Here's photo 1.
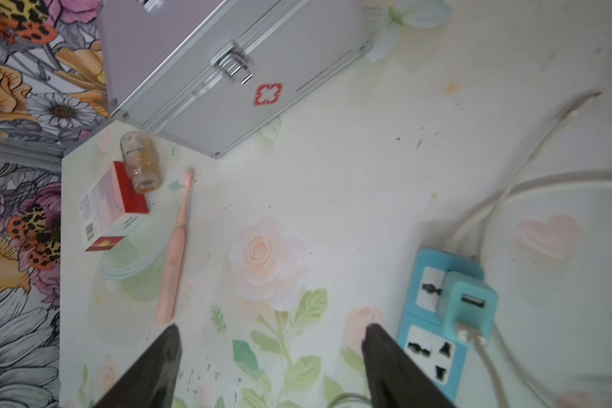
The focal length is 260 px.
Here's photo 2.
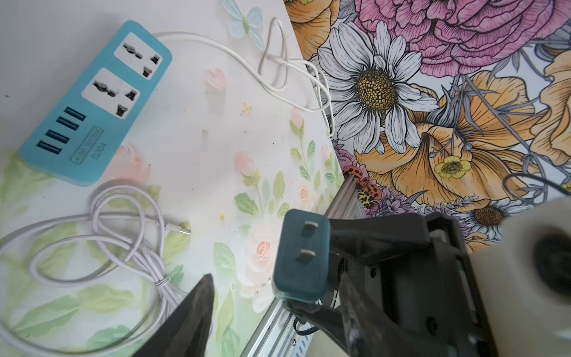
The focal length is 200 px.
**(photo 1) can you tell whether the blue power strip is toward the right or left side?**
right

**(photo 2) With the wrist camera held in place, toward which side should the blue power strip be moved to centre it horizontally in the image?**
right

